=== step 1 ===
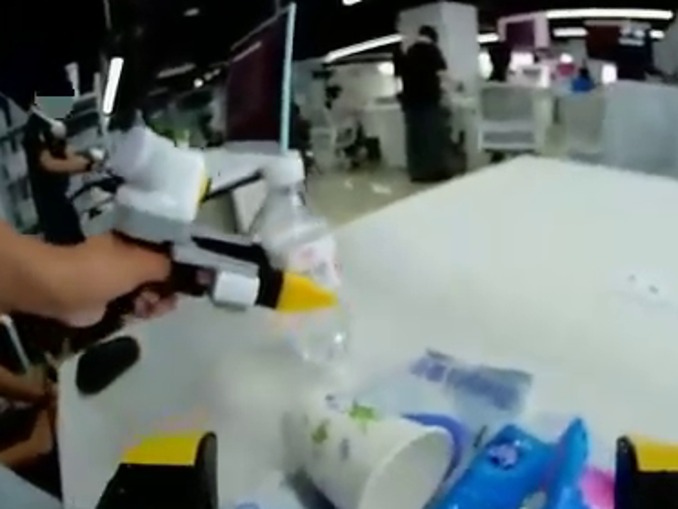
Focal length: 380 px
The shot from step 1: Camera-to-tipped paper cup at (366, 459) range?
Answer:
16.3 centimetres.
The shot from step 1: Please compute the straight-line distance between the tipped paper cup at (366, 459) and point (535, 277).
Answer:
33.6 centimetres.
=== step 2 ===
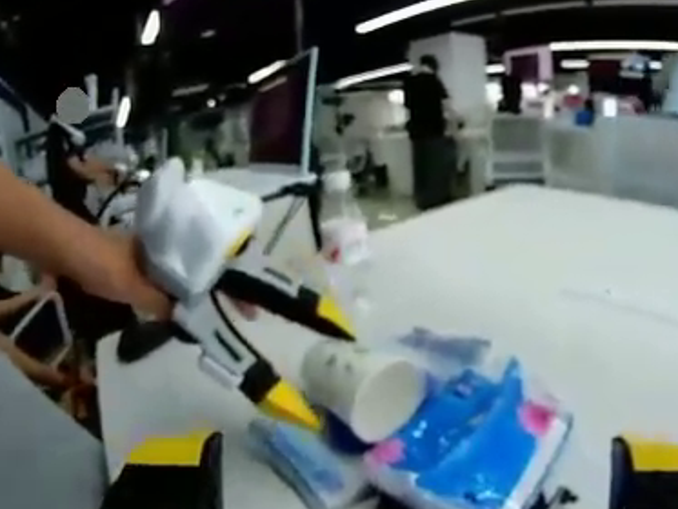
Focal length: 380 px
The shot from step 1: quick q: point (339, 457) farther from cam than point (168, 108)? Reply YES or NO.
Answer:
NO.
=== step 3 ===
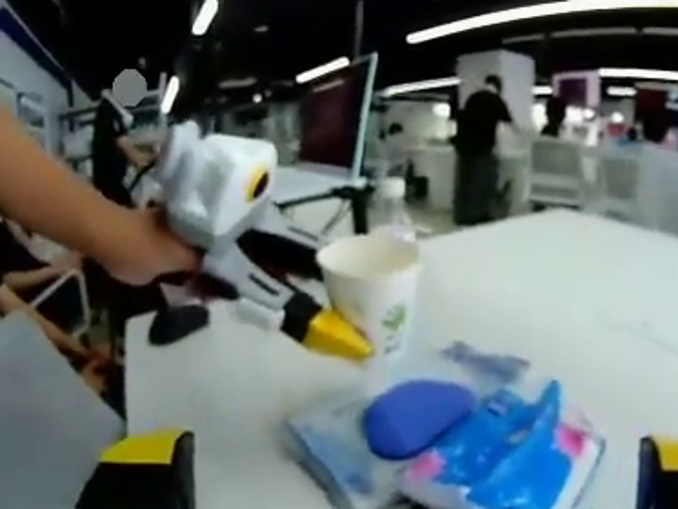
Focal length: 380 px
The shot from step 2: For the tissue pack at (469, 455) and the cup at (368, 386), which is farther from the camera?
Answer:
The cup.
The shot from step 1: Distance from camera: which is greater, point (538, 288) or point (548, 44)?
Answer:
Point (548, 44).
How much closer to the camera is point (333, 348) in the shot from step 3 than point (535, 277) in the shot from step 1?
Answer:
15.6 centimetres.
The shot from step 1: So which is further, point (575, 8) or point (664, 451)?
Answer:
Point (575, 8).
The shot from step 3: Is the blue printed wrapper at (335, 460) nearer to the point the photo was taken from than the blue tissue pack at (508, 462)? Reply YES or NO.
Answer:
NO.
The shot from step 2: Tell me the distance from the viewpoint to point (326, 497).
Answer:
22.9 centimetres.
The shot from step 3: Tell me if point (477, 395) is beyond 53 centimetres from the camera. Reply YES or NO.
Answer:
NO.
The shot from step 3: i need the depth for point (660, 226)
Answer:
92.2 centimetres.
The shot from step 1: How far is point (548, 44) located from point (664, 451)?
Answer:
351.0 centimetres.
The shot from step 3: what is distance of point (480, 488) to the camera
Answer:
17.8 centimetres.
